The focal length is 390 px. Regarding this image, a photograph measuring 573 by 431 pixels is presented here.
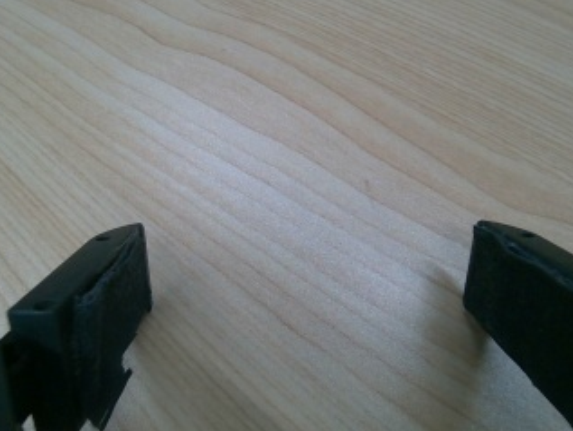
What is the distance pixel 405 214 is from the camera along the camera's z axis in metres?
0.115

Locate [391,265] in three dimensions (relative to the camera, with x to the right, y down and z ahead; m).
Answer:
(0.028, 0.013, 0.107)

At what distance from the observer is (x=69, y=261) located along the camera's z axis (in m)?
0.068

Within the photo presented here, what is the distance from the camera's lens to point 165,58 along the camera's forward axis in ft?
0.469

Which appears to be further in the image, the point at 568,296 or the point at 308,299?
the point at 308,299

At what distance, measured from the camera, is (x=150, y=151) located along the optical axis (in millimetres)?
123

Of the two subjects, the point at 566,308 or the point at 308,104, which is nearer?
the point at 566,308

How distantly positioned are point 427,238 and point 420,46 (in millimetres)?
81

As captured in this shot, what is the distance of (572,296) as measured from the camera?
0.063m

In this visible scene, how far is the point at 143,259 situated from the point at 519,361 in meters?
0.077

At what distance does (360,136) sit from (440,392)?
7.6cm

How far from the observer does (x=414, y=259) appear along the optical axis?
10.8cm

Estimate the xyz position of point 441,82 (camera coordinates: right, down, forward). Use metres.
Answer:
(0.055, -0.047, 0.141)

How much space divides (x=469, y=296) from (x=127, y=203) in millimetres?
96

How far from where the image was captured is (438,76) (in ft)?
0.467

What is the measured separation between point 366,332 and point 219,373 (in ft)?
0.121

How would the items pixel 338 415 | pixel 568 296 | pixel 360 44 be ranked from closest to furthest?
pixel 568 296 → pixel 338 415 → pixel 360 44

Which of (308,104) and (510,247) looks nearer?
(510,247)

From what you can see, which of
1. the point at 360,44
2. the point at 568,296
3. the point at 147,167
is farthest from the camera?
the point at 360,44

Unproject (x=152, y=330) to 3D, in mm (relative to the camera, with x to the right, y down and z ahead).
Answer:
(-33, 29, 97)

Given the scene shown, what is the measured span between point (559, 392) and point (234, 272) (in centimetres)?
7.2

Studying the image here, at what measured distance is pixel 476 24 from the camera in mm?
158

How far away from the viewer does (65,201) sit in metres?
0.113
